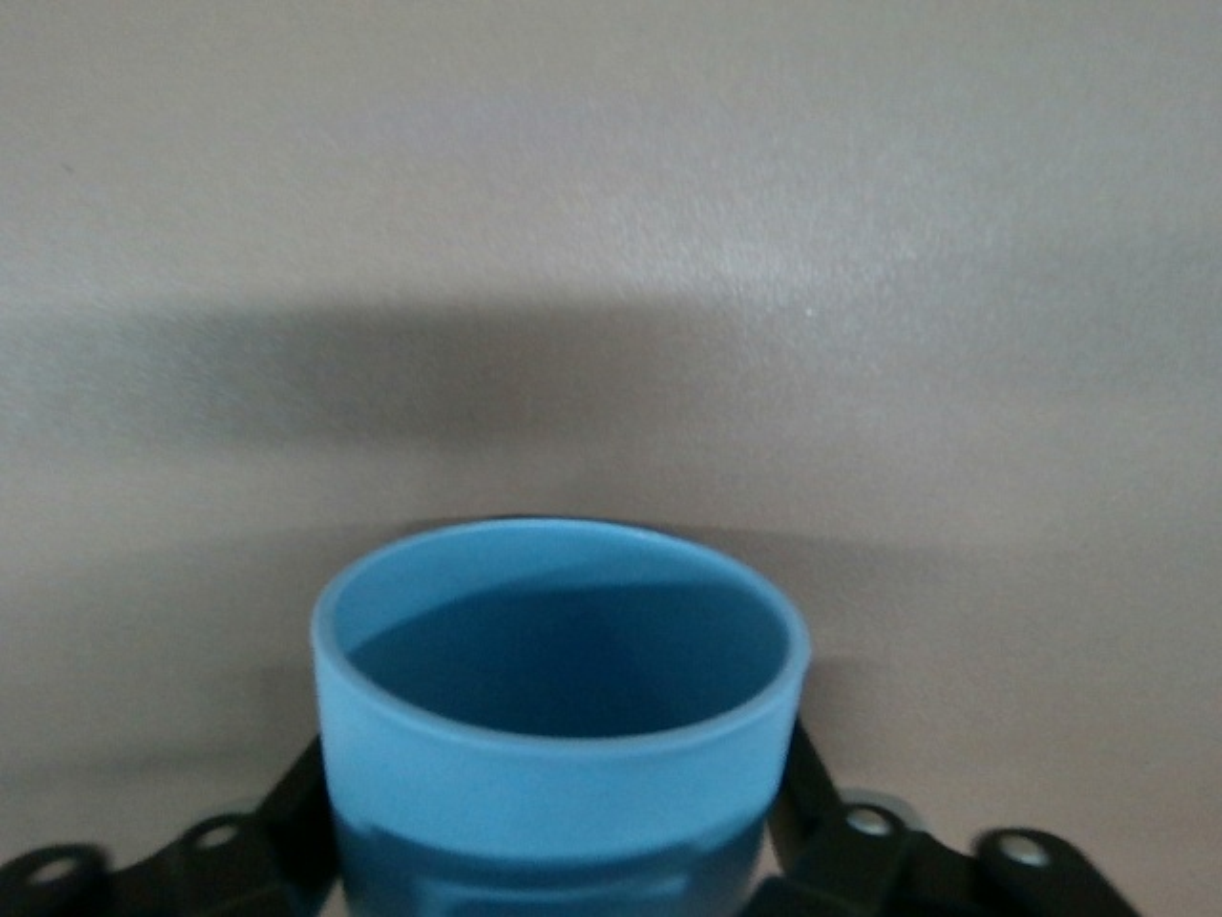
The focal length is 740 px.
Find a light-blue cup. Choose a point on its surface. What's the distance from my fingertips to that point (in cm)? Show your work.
Where the fingertips would meet: at (567, 730), depth ~ 16.4 cm
Light-blue cup: at (558, 698), depth ~ 15.9 cm
Forward = object depth - fingertip depth = 15.9 - 16.4 = -0.5 cm
Right of the fingertips ~ -0.2 cm
Down from the fingertips ~ -0.9 cm
Total distance = sqrt(forward**2 + right**2 + down**2) = sqrt((-0.5)**2 + (-0.2)**2 + (-0.9)**2) = 1.0 cm
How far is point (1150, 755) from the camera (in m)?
0.169
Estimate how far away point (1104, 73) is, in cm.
14.3
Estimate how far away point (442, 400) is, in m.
0.154
